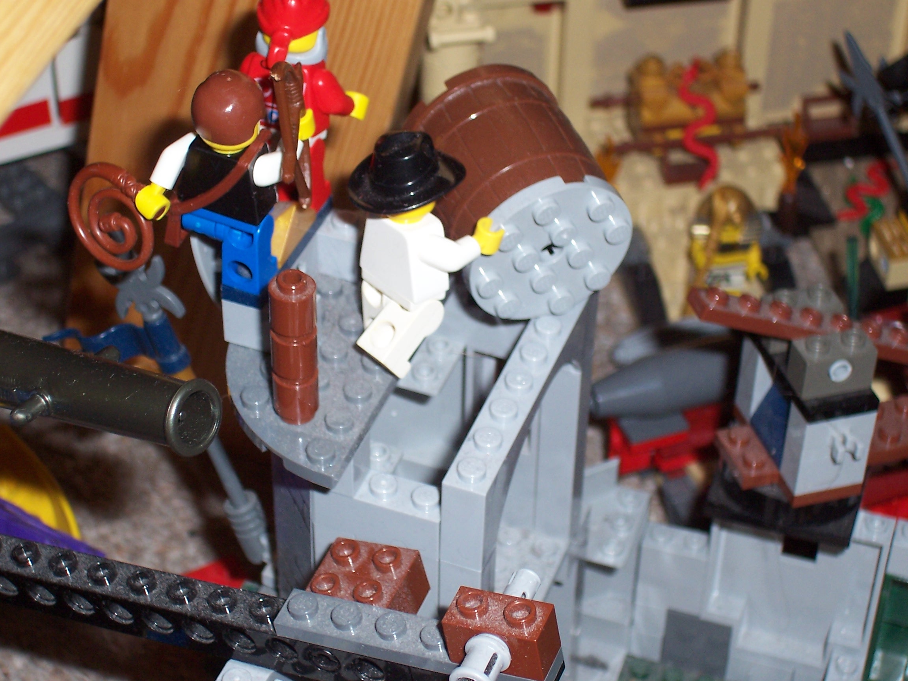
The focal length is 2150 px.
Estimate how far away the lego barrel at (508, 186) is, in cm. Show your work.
Edge pixels: (447, 80), (590, 295)
Actual size ≈ 4.7 cm
Apparent size = √((590 − 447)² + (295 − 80)²) = 258 px
Depth = focal length × actual size / apparent size = 2150 × 4.7 / 258 = 39.2 cm
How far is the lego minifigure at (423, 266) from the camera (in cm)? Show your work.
Edge pixels: (400, 132), (400, 378)
Actual size ≈ 4.3 cm
Apparent size = 378 − 132 = 246 px
Depth = focal length × actual size / apparent size = 2150 × 4.3 / 246 = 37.6 cm
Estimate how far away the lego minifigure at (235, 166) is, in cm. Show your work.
Edge pixels: (227, 69), (227, 287)
Actual size ≈ 3.8 cm
Apparent size = 287 − 69 = 218 px
Depth = focal length × actual size / apparent size = 2150 × 3.8 / 218 = 37.5 cm
